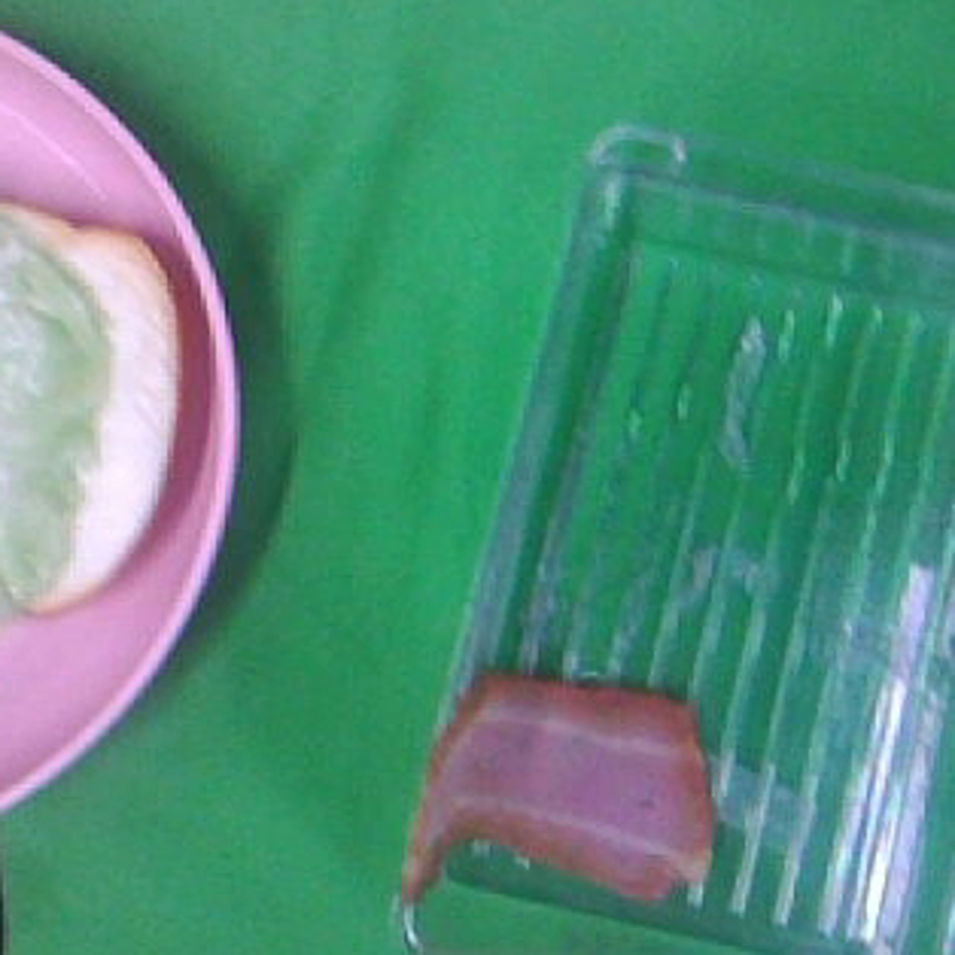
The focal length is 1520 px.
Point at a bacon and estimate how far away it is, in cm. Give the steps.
Location: (585, 777)
Opposite edges: (555, 681), (558, 867)
Size in the image = √((558 - 555)² + (867 - 681)²) = 186 px
Actual size ≈ 4.5 cm
Depth = focal length × actual size / size in the image = 1520 × 4.5 / 186 = 36.8 cm
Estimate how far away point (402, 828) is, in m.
0.379
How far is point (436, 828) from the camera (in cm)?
33.5
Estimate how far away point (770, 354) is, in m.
0.390
